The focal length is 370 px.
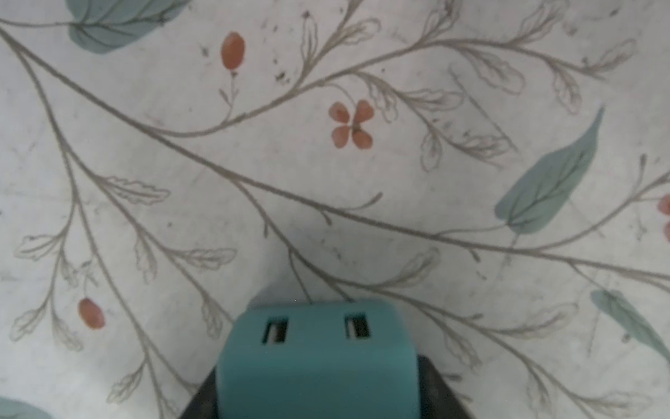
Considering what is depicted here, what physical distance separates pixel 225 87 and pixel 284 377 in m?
0.061

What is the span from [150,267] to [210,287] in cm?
1.6

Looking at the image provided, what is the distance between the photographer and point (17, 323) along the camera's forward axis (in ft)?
0.318

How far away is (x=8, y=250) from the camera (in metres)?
0.093

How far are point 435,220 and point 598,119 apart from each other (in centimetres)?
4.6

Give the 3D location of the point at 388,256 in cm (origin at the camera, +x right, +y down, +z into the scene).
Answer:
(1.3, 1.1, 9.8)

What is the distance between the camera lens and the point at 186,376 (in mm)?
102

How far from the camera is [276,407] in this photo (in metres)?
0.079

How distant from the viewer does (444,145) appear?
93 millimetres

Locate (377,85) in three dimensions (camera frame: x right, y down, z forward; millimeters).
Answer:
(10, -29, 89)

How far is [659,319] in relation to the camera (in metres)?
0.104

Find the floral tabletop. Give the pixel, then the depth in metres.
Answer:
[308, 62], 0.088 metres

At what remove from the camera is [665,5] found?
0.291ft

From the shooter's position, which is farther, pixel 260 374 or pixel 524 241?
pixel 524 241

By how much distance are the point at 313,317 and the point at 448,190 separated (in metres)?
0.044

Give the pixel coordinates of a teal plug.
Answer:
[317, 404]

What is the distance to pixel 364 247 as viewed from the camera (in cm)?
9.7
